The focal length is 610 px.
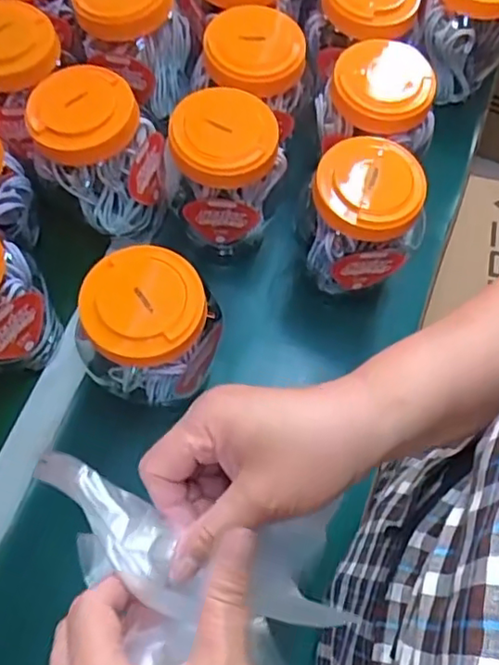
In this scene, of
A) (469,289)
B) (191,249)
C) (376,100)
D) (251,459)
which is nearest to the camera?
(251,459)

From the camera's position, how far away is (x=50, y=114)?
0.531m

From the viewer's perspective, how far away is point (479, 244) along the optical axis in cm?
132.4

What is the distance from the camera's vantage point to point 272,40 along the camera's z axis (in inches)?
22.80

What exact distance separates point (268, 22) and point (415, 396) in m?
0.435

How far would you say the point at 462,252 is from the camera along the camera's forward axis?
131.2cm

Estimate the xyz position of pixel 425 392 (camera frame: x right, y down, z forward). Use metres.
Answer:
(0.085, 0.029, 0.293)

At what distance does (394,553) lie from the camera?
1.176ft

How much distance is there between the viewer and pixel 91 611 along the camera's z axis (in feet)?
0.851

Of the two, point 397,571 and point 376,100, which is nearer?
point 397,571

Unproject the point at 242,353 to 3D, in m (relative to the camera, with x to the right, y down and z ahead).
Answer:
(-0.007, 0.022, 0.636)

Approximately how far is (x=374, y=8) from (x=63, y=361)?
46.3cm

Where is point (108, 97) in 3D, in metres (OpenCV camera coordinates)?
(-0.122, -0.202, 0.543)

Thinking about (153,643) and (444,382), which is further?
(444,382)

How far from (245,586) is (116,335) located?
0.824 ft

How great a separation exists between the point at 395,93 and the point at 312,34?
5.47 inches

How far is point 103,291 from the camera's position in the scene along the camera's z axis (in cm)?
46.9

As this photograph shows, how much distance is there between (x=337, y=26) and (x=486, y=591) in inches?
22.73

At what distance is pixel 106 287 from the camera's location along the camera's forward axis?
471mm

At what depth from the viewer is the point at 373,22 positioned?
0.608 meters

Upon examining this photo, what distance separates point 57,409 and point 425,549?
0.419m

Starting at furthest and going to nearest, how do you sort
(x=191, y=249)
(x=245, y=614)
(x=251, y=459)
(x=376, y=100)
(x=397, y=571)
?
(x=191, y=249)
(x=376, y=100)
(x=397, y=571)
(x=251, y=459)
(x=245, y=614)
